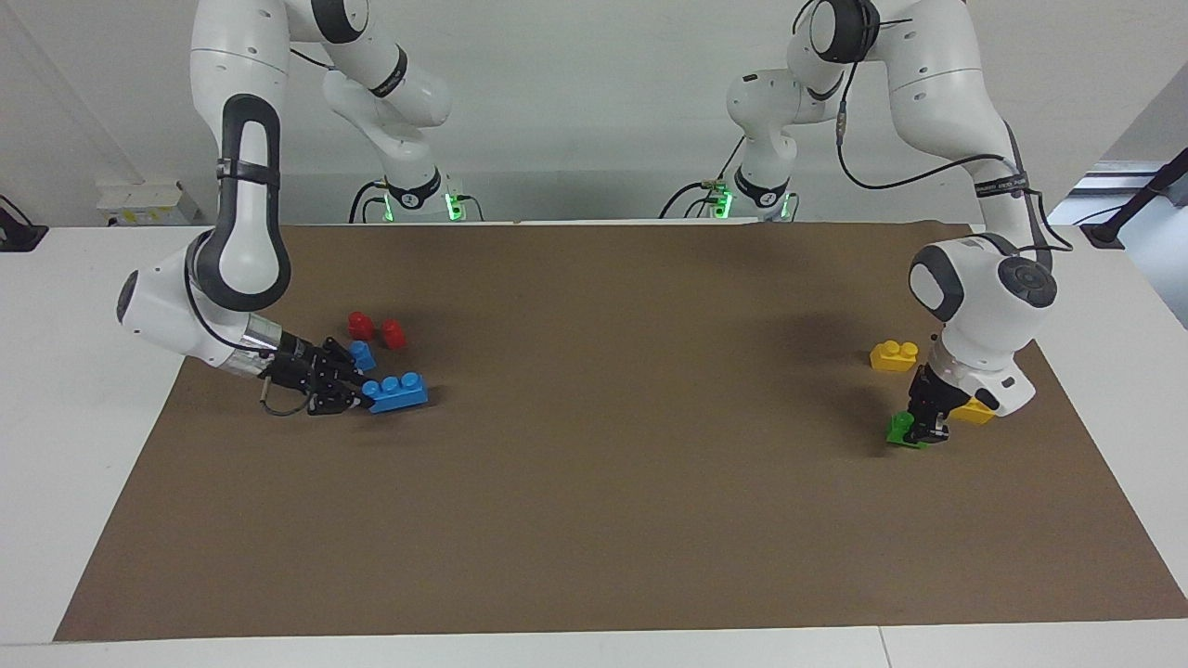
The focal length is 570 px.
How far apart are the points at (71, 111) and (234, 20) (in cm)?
141.5
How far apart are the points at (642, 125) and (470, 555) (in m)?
1.387
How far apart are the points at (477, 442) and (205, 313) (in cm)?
42.7
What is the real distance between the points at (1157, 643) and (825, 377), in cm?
56.1
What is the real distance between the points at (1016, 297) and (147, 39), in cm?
199.2
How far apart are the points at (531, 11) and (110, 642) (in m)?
1.524
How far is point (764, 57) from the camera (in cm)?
160.7
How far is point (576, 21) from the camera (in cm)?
150.6
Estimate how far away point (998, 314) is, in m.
0.686
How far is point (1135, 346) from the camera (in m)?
1.099
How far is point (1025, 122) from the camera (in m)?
1.828
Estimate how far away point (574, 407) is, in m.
0.986
